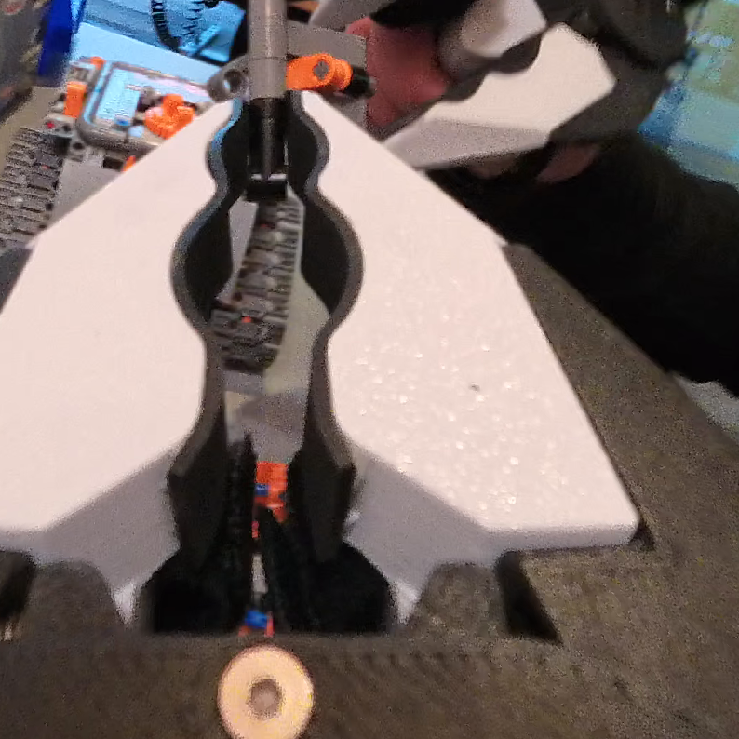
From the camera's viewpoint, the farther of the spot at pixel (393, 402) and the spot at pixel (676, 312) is the spot at pixel (676, 312).
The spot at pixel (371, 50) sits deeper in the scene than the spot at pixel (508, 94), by 61 mm.
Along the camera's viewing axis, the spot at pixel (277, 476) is 325 mm out.
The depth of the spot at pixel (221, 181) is 103 mm.
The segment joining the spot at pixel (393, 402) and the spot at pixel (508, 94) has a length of 147 mm.
